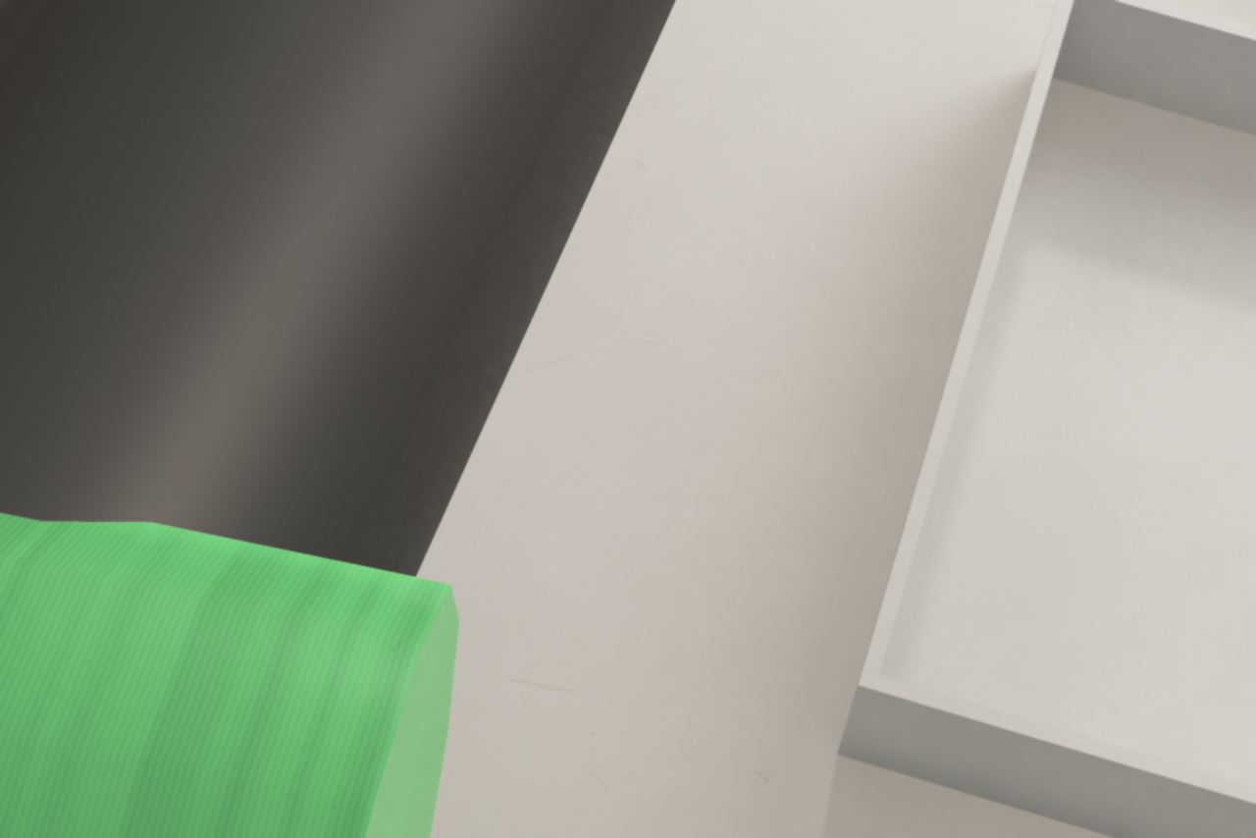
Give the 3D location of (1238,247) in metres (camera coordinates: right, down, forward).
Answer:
(0.162, -0.045, 0.947)

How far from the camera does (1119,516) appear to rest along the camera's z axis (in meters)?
0.911

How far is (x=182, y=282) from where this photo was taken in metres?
0.345

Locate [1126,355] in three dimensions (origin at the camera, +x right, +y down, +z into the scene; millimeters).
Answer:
(130, -16, 931)

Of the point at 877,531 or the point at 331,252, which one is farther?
the point at 877,531

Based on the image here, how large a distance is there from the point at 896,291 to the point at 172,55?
0.586 meters

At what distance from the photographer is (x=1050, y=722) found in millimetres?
885

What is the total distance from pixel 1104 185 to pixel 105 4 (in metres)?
0.608

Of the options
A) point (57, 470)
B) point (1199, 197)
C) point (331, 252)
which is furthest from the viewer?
point (1199, 197)

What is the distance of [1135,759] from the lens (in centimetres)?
83.5

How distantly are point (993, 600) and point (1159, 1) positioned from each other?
16.3 cm

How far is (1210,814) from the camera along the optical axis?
0.846m

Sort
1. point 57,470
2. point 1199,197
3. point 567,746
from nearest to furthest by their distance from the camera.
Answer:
point 57,470
point 567,746
point 1199,197

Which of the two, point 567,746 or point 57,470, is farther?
point 567,746

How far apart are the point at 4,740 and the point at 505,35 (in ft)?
0.393

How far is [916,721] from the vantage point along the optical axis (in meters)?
0.849

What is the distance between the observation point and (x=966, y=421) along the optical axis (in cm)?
92.0

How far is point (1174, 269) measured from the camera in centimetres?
94.3

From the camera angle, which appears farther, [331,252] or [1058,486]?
[1058,486]

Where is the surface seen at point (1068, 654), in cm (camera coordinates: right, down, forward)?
(11.0, 5.9, 89.4)

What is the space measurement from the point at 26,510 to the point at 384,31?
2.97 inches

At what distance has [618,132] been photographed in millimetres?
955

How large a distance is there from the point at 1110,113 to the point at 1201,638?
0.153 meters
